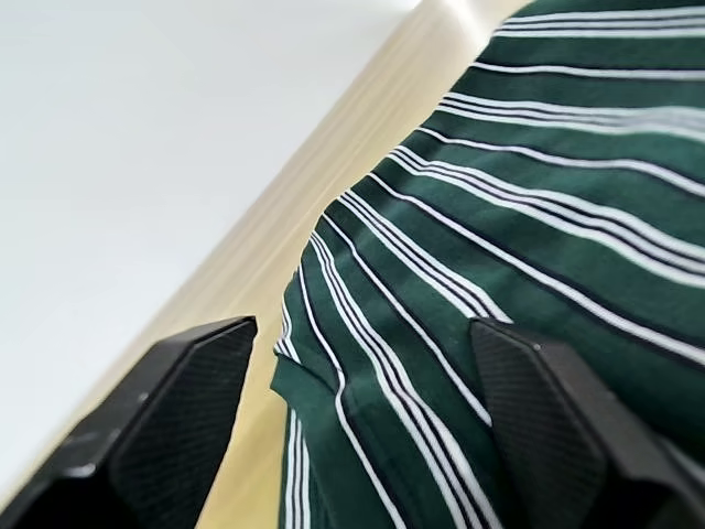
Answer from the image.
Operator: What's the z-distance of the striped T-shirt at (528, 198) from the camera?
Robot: 12.7 cm
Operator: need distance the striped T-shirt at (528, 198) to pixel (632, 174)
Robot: 3.2 cm
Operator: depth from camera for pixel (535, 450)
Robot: 6.4 cm
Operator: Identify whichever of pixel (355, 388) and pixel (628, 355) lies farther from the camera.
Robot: pixel (355, 388)
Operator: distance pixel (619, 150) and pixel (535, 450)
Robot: 10.2 cm
